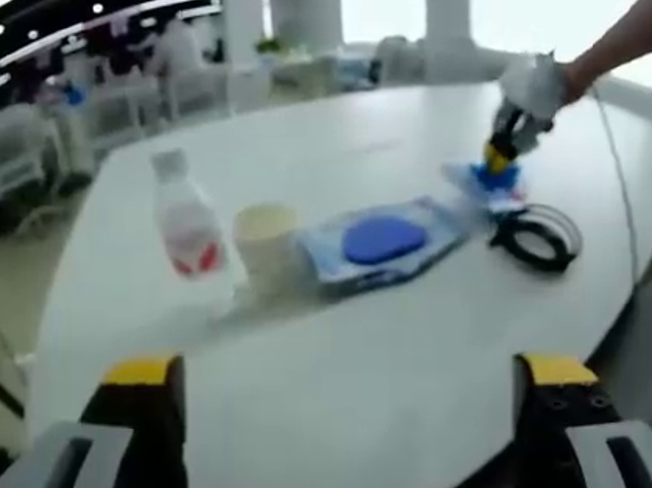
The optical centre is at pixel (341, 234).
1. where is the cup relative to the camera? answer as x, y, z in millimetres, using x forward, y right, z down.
299, -72, 21
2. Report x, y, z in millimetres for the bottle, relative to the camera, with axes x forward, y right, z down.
261, -130, 6
